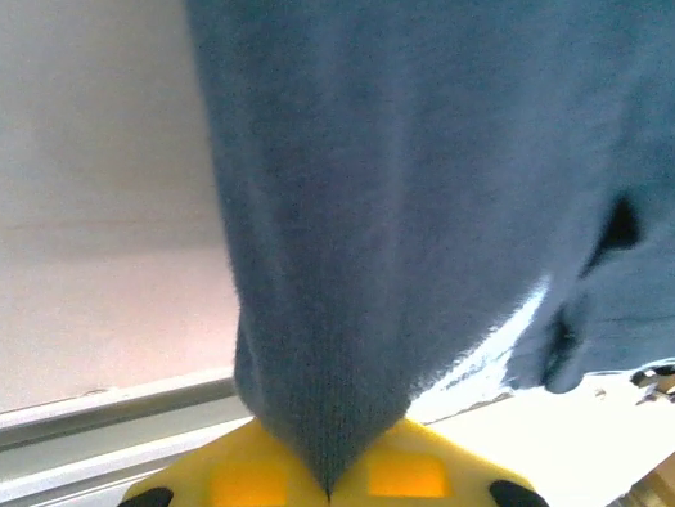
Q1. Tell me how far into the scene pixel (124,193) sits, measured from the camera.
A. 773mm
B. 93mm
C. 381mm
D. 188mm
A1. B

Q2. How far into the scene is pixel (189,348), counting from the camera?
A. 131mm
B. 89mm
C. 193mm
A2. A

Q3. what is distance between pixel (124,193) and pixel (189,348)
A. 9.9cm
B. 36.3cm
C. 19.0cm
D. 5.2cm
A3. D

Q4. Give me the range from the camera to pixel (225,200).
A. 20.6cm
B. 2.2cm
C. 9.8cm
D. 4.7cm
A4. C

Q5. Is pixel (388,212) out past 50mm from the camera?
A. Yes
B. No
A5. A

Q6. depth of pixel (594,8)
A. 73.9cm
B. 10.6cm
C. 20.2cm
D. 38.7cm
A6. B

